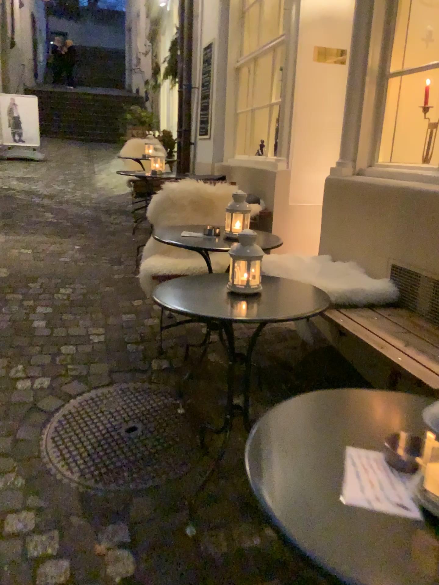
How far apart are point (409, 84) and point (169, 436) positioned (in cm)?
223

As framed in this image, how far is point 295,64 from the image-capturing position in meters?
3.37

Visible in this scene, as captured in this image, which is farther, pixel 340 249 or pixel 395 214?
pixel 340 249

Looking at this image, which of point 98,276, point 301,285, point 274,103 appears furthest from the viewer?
point 274,103

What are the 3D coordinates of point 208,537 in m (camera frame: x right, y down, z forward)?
(-0.03, 0.81, 1.57)

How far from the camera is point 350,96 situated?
259 cm

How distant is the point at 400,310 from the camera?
2.12m

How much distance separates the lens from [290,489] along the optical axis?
0.73 m

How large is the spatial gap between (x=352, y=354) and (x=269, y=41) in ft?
10.3

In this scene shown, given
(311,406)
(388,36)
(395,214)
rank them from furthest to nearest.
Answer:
(388,36), (395,214), (311,406)

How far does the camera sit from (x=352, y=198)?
8.25ft

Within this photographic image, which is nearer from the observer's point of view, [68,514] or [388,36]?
[68,514]

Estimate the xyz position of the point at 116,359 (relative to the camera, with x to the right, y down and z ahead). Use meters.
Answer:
(-0.54, 0.39, 2.59)

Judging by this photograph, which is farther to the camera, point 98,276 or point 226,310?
point 98,276

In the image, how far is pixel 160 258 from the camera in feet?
8.49

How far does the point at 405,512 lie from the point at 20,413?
1.81m

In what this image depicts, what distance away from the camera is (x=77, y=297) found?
327cm

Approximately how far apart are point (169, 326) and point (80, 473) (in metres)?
1.14

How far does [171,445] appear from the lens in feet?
6.54

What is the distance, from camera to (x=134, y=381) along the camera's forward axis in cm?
241

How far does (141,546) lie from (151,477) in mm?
310

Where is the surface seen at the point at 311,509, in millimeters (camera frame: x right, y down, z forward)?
(131, 318, 691)

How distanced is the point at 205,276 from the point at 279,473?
3.96 feet
